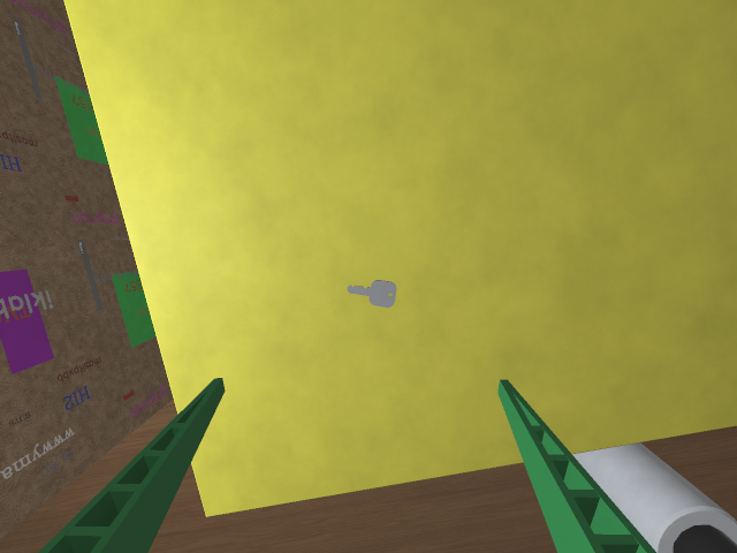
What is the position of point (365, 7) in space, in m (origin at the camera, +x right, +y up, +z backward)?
(-0.003, 0.244, -0.340)

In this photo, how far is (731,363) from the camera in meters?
0.370

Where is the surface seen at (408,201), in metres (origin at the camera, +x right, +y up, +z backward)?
(0.038, 0.072, -0.360)

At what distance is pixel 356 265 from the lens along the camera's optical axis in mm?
368

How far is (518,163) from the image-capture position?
13.90 inches

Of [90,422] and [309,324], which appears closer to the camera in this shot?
[309,324]

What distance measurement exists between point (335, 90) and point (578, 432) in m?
0.415

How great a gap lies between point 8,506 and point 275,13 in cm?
66.3

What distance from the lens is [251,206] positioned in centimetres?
36.4

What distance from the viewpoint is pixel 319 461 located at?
0.394m

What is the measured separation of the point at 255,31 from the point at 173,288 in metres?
0.256

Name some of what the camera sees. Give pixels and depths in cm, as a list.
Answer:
- key [377,293]: 36.8 cm

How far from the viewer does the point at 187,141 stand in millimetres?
359

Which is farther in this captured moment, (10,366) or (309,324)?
(10,366)

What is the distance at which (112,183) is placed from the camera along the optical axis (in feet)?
2.587

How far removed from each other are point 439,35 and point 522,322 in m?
0.280

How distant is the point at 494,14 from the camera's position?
338mm

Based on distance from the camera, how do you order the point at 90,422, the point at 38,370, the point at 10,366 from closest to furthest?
the point at 10,366
the point at 38,370
the point at 90,422
